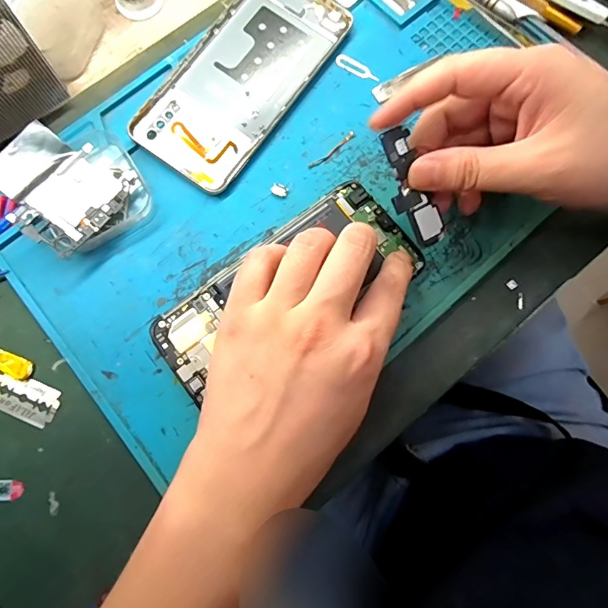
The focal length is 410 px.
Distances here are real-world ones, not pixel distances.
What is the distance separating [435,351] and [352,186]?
112mm

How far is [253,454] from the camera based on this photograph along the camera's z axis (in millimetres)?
178

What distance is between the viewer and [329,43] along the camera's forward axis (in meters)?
0.28

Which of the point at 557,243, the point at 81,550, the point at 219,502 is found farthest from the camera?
the point at 557,243

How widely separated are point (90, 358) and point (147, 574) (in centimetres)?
12.0

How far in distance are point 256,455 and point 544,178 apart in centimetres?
18.2

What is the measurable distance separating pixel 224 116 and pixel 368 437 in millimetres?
219

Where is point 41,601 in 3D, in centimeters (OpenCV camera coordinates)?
(-14.0, 15.7, 21.9)

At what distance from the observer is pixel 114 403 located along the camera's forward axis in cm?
23.6

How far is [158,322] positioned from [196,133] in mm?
125

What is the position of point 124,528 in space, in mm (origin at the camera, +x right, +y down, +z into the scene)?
(-99, 122, 228)

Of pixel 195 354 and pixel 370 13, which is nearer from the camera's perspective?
pixel 195 354

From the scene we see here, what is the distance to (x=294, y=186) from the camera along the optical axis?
0.26m

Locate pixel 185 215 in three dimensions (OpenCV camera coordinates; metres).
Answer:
(-0.076, -0.056, 0.256)

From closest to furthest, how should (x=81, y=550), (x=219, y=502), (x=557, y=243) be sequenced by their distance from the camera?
1. (x=219, y=502)
2. (x=81, y=550)
3. (x=557, y=243)

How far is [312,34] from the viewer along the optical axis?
277 mm

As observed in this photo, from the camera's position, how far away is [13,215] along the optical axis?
225 millimetres

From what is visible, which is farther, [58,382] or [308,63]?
[308,63]

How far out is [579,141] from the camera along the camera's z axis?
190mm

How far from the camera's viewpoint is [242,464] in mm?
177

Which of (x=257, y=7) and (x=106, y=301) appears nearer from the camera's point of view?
(x=106, y=301)

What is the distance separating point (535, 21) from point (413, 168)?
0.588 ft

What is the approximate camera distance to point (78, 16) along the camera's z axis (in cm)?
27.8
